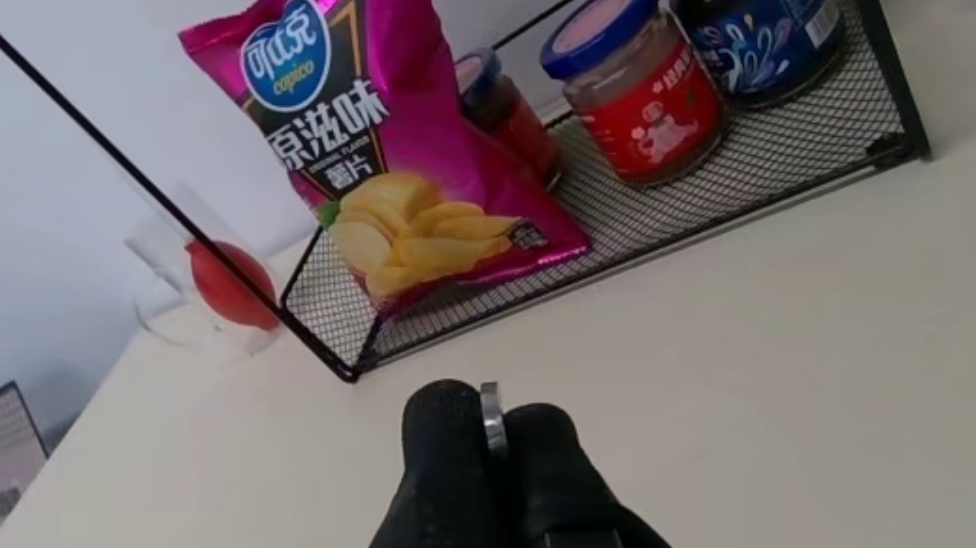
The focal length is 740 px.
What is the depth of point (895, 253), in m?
0.25
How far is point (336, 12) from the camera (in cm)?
33.8
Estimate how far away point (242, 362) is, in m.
0.61
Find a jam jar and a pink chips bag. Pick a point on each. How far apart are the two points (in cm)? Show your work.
Jam jar: at (637, 87), depth ≈ 34.3 cm
Pink chips bag: at (336, 63), depth ≈ 34.4 cm
Gap across the image ≈ 14.1 cm
Depth gap = 34.4 − 34.3 = 0.1 cm
Distance = √(gap across the image² + depth gap²) = √(14.1² + 0.1²) = 14.1 cm
